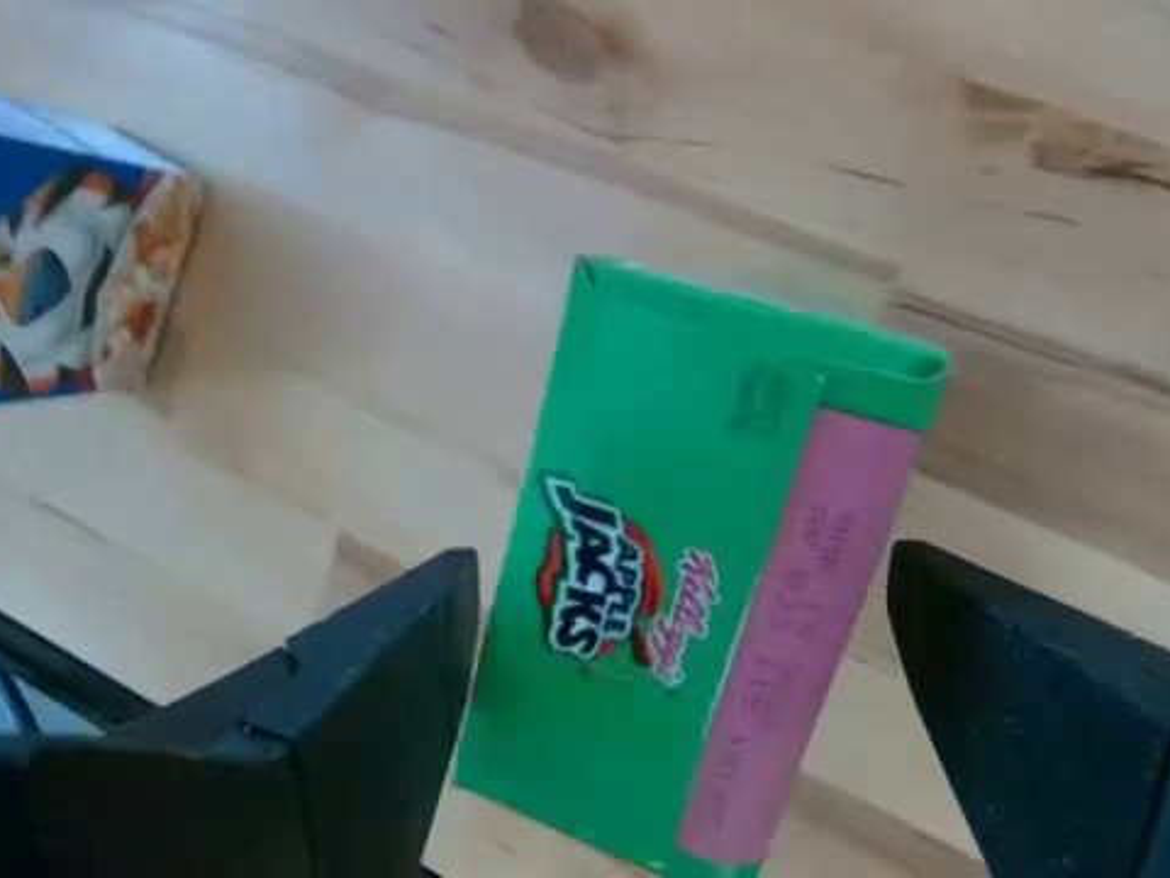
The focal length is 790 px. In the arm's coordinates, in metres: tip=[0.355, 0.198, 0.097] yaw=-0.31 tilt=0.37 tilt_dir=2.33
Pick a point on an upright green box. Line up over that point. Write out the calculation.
Upright green box: at (705, 598)
Going straight down, the gripper lands at: (686, 575)
Gap right in the image ≈ 0.007 m
Gap up in the image ≈ 0.005 m, after correcting for the viewing angle (in raw pixels, the point is below the landing spot)
Image right, in the arm's axes = (cos(yaw), sin(yaw)) = (cos(-0.31), sin(-0.31)) = (0.952, -0.305)
Image up, in the arm's axes = (-sin(yaw), cos(yaw)) = (0.305, 0.952)
Move = gap right × image right + gap up × image up = 0.007 × (0.952, -0.305) + 0.005 × (0.305, 0.952) = (0.008, 0.003) m
Goal = tip + move = (0.355, 0.198) + (0.008, 0.003) = (0.363, 0.201) m
Length of the move = √(0.008² + 0.003²) = 0.009 m
Lined up already (within 0.02 m)? 0.009 < 0.02, so yes
